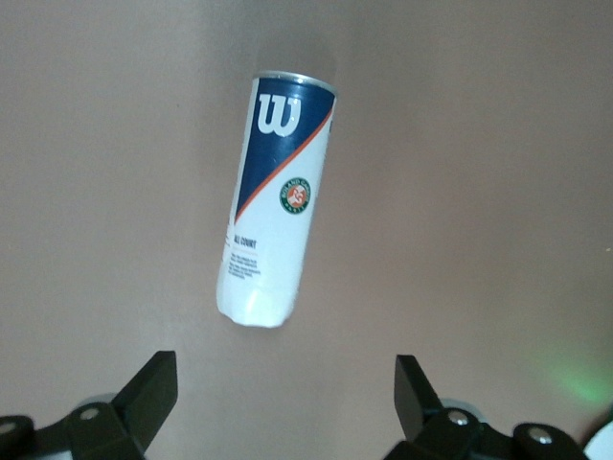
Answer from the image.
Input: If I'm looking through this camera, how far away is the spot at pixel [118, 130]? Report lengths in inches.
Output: That's 13.1 in.
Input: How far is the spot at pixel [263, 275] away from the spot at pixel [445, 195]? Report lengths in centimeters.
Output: approx 23.0 cm
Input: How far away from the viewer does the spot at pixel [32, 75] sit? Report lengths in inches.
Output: Depth: 12.3 in.
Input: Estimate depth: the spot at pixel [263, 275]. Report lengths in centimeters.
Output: The depth is 31.2 cm.
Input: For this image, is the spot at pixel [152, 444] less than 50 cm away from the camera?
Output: yes
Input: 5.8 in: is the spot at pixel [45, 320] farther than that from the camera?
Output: yes
